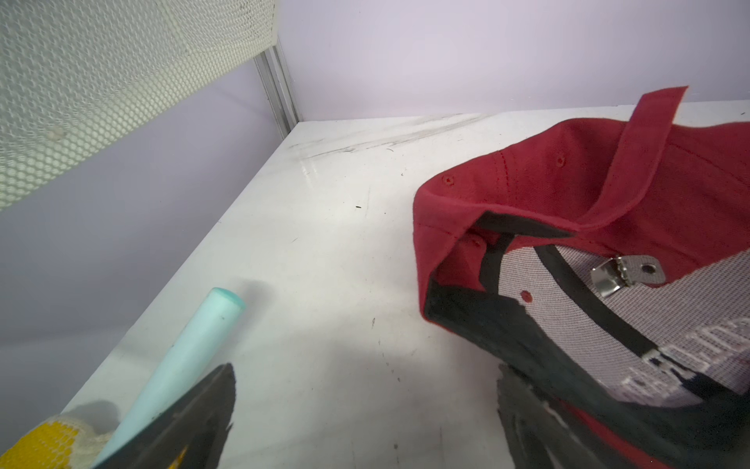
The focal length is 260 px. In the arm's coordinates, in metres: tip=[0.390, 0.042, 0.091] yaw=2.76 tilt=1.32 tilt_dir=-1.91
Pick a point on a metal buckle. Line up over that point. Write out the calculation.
Metal buckle: at (626, 271)
Spot straight below the gripper: (388, 435)
Gap right in the image ≈ 0.151 m
Gap up in the image ≈ 0.066 m
Image right, in the arm's axes = (cos(yaw), sin(yaw)) = (cos(2.76), sin(2.76)) = (-0.928, 0.372)
Image up, in the arm's axes = (-sin(yaw), cos(yaw)) = (-0.372, -0.928)
Move = gap right × image right + gap up × image up = 0.151 × (-0.928, 0.372) + 0.066 × (-0.372, -0.928) = (-0.165, -0.005) m
New position = tip + move = (0.390, 0.042) + (-0.165, -0.005) = (0.225, 0.037) m
Length of the move = √((-0.165)² + (-0.005)²) = 0.165 m
Lined up before the move (within 0.02 m)? 0.165 ≥ 0.02, so no
